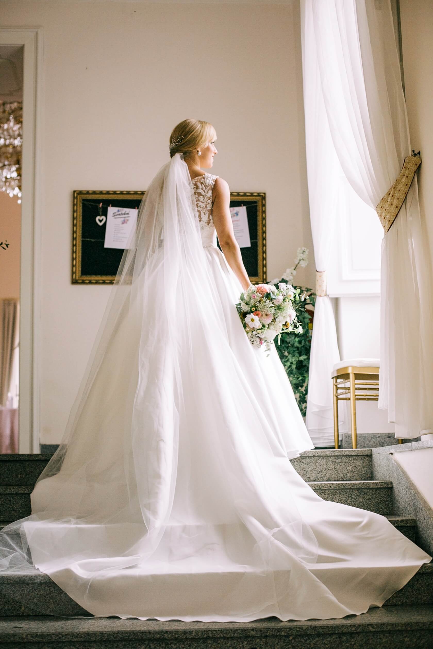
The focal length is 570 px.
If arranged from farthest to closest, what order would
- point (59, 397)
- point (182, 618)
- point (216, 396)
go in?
point (59, 397) > point (216, 396) > point (182, 618)

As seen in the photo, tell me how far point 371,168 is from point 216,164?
223 cm

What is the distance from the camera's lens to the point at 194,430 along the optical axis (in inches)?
90.7

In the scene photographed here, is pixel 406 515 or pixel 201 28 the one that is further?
pixel 201 28

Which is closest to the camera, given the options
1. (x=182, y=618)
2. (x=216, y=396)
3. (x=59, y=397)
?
(x=182, y=618)

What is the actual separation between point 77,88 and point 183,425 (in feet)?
12.2

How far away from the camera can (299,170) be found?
16.2ft

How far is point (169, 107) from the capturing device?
4.95 meters

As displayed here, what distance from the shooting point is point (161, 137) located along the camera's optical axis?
16.1 feet

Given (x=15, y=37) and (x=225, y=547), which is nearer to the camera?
(x=225, y=547)

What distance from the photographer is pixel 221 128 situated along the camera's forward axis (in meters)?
4.94

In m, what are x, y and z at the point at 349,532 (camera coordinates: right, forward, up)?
(0.49, 2.13, -0.77)

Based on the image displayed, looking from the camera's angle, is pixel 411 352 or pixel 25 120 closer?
pixel 411 352

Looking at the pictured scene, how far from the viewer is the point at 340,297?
14.0 ft

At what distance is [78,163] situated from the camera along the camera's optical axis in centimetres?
485

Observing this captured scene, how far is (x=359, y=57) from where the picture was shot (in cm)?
295

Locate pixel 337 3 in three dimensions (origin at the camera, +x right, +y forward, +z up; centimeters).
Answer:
(66, 314, 176)

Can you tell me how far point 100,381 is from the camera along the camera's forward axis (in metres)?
2.52

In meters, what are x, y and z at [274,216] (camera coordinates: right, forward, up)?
(0.50, 4.90, 0.92)

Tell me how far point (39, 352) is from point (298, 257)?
88.7 inches

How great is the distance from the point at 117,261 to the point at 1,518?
255 cm

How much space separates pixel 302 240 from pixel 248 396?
2.76 meters

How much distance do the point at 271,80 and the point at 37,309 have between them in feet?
9.21
